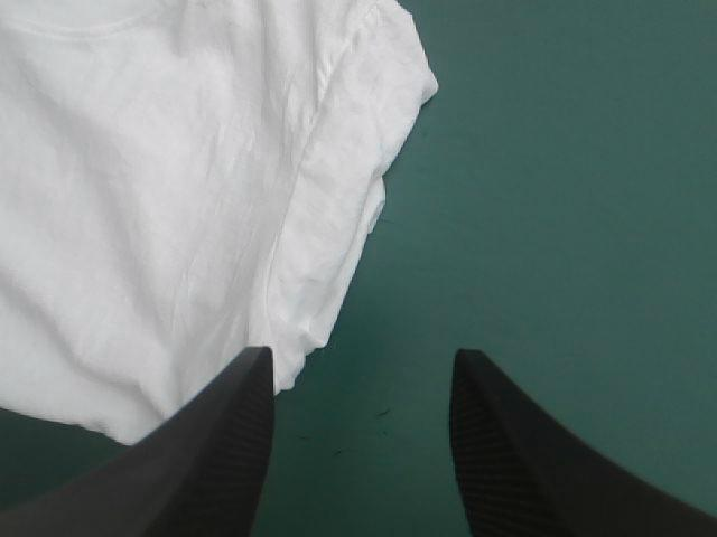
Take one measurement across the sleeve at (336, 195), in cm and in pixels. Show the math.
Physical span ~ 4.7 cm
Opposite edges: (296, 178), (377, 213)
Span in pixels = sqrt((377 - 296)**2 + (213 - 178)**2) = 88 px
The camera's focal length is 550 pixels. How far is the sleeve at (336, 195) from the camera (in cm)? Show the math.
Depth = focal length * physical span / span in pixels = 550 * 4.7 / 88 = 29.4 cm
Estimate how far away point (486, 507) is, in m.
0.096
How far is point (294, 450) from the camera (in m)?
0.295
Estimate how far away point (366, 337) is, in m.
0.302
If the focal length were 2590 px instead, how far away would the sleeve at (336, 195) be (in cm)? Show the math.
Depth = focal length * physical span / span in pixels = 2590 * 4.7 / 88 = 138.3 cm
